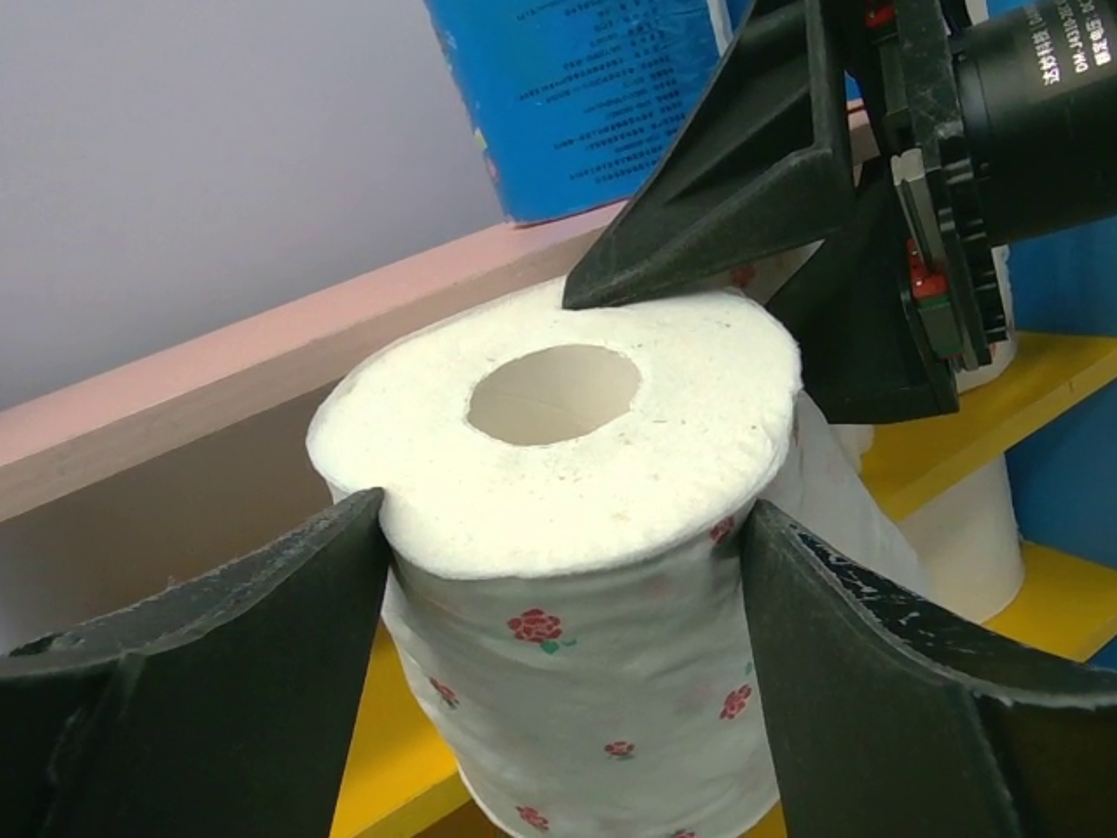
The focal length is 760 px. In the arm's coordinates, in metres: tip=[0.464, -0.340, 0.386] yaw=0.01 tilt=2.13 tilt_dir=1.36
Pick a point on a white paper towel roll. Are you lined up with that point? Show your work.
White paper towel roll: pixel (575, 650)
Spot straight below the gripper: (565, 512)
Gap right in the image ≈ -0.002 m
Gap up in the image ≈ -0.025 m
Image right, in the arm's axes = (cos(yaw), sin(yaw)) = (cos(0.01), sin(0.01)) = (1.000, 0.010)
Image up, in the arm's axes = (-sin(yaw), cos(yaw)) = (-0.010, 1.000)
Move = gap right × image right + gap up × image up = -0.002 × (1.000, 0.010) + (-0.025) × (-0.010, 1.000) = (-0.002, -0.025) m
Target = tip + move = (0.464, -0.340) + (-0.002, -0.025) = (0.462, -0.365) m
Distance to move = √((-0.002)² + (-0.025)²) = 0.025 m
Lined up (within 0.02 m)? 0.025 ≥ 0.02, so no
